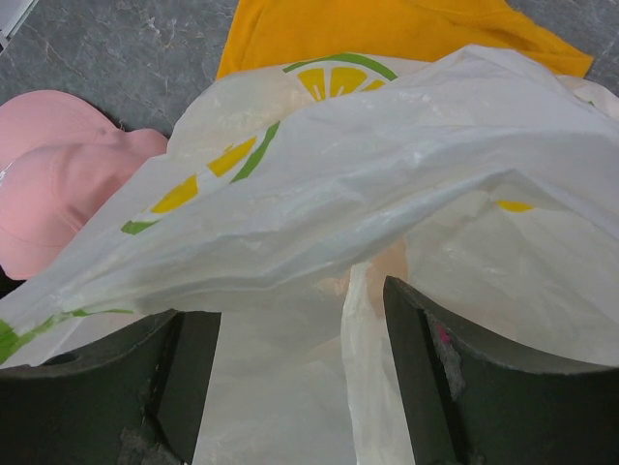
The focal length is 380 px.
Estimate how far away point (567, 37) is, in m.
0.25
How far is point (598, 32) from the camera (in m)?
0.25
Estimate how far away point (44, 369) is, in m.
0.06
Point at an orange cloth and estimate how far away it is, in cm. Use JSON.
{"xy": [274, 31], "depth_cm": 30.1}
